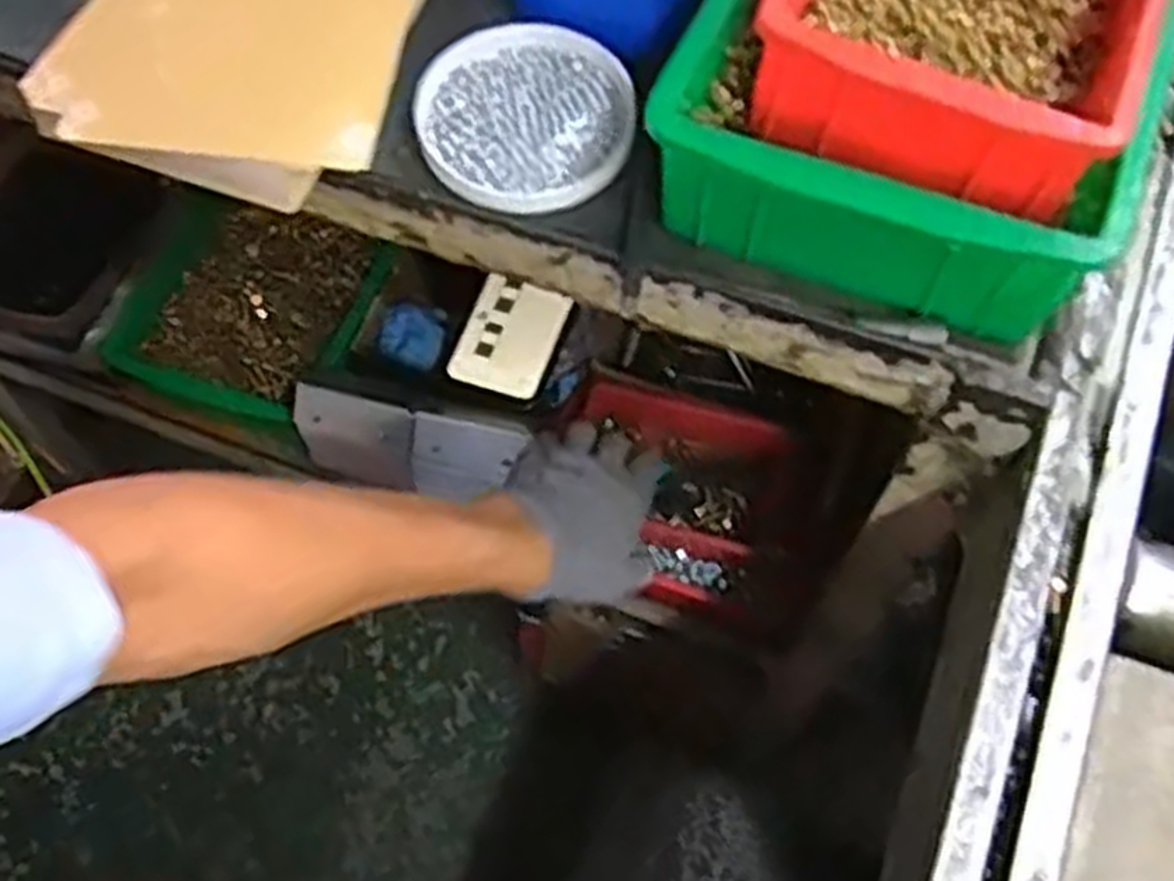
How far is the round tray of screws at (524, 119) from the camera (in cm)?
51.2
